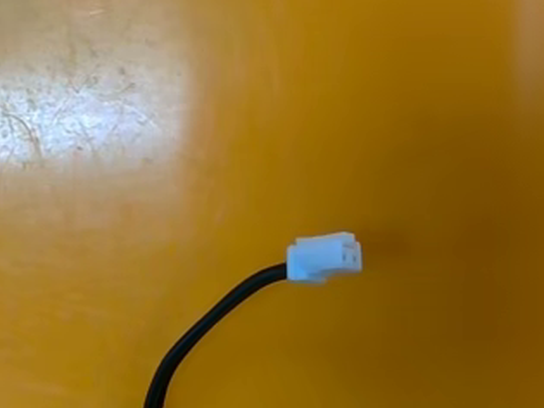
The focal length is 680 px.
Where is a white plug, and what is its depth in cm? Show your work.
Location: (322, 258)
Opposite edges: (287, 263), (360, 253)
Apparent span = sqrt((360 - 287)^2 + (263 - 253)^2) = 74 px
True span: about 1.1 cm
Depth = focal length * true span / apparent span = 680 * 1.1 / 74 = 10.1 cm
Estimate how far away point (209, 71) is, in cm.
10.3
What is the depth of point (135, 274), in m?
0.107
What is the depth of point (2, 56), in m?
0.103
